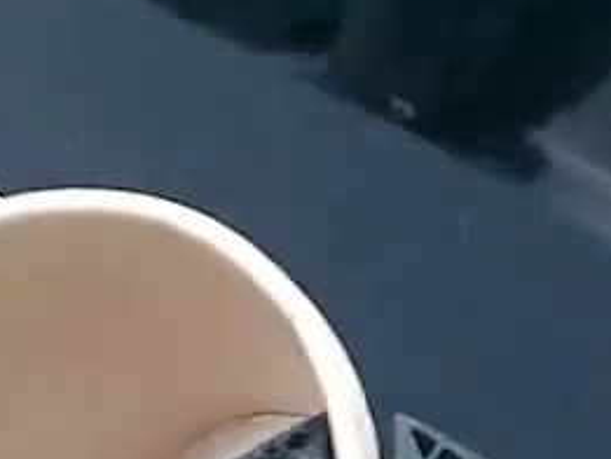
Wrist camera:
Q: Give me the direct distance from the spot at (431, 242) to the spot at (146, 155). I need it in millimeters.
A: 128 mm.
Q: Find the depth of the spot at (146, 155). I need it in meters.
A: 0.467 m.
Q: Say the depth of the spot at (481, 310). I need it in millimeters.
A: 436 mm.
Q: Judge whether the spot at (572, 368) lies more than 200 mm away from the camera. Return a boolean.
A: True
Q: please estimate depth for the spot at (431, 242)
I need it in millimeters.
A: 453 mm.
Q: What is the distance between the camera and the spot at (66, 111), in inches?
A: 18.8 in.
